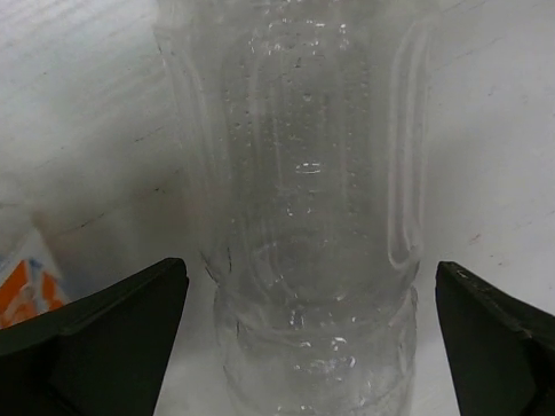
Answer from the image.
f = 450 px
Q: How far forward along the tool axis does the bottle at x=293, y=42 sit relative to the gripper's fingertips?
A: Something like 41 mm.
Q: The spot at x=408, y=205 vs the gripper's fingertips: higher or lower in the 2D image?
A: In the 2D image, the spot at x=408, y=205 appears higher than the gripper's fingertips.
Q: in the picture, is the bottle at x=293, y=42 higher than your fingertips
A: Yes.
